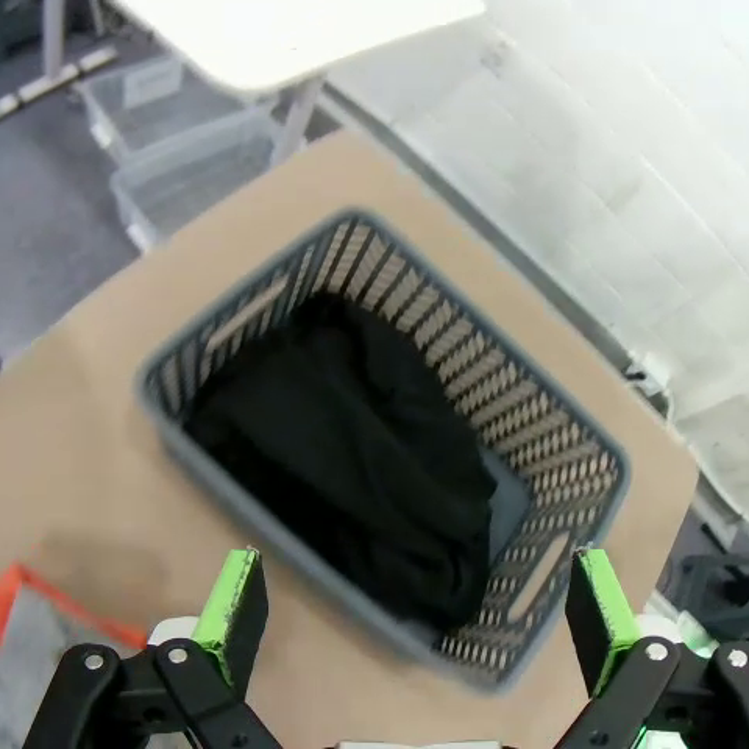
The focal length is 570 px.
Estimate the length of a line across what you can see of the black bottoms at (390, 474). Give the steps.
Actual size ~ 22.3 cm
Endpoints: (251, 343), (488, 565)
Size in pixels = sqrt((488 - 251)**2 + (565 - 343)**2) = 325 px
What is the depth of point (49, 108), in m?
1.419
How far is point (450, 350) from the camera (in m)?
0.455
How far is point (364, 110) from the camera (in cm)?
180.0
